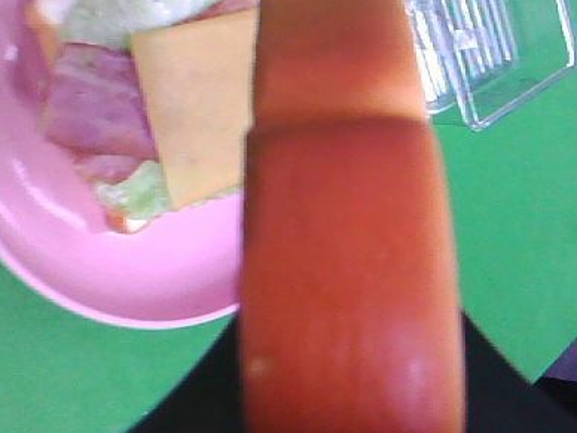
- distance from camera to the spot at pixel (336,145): 6.6 centimetres
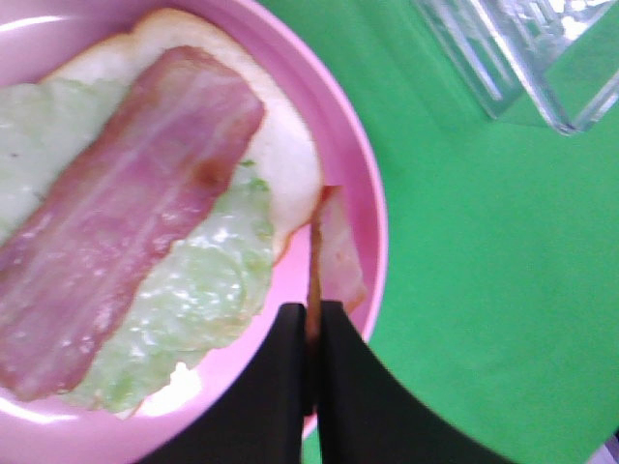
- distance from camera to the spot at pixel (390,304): 24.6 centimetres
